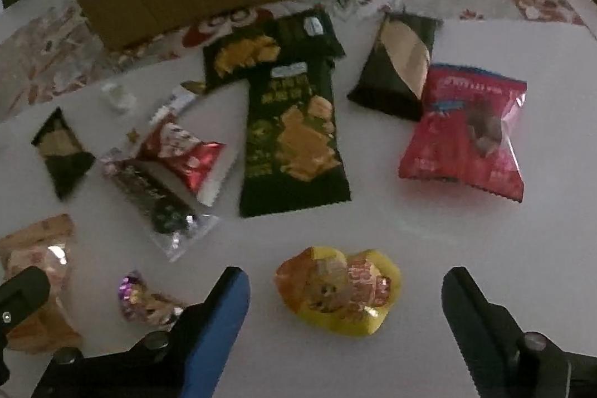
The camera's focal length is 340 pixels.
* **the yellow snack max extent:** 46 millimeters
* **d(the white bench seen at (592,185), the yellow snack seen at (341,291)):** 137 millimeters
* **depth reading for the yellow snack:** 120 millimeters
